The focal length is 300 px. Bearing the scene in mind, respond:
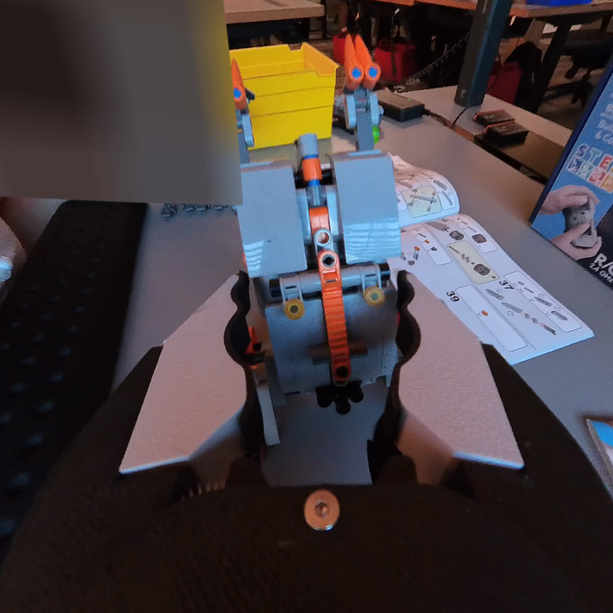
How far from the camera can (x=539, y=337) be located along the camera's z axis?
22.5 centimetres

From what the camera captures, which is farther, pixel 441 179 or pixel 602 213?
pixel 441 179

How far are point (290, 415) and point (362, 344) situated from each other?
10.4 cm

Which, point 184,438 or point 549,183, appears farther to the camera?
point 549,183

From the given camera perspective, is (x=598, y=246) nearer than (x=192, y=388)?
No

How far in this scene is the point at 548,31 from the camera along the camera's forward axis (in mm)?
3086

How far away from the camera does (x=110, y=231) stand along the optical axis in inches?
13.34

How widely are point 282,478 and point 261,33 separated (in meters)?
1.792

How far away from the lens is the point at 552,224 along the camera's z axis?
28.8cm

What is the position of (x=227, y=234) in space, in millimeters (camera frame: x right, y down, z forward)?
(-88, -83, 352)

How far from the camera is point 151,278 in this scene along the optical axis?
31.2 cm

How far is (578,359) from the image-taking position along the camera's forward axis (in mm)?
212

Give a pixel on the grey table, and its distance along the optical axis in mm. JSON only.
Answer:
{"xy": [185, 262], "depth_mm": 326}

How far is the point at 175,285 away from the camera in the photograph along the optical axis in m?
0.304

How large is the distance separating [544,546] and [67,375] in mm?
266

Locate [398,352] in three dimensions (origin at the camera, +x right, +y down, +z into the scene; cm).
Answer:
(4.2, 2.1, 13.6)

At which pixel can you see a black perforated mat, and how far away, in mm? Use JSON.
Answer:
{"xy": [43, 328], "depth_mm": 252}

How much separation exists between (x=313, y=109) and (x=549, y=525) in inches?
21.65

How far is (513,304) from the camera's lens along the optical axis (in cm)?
24.9
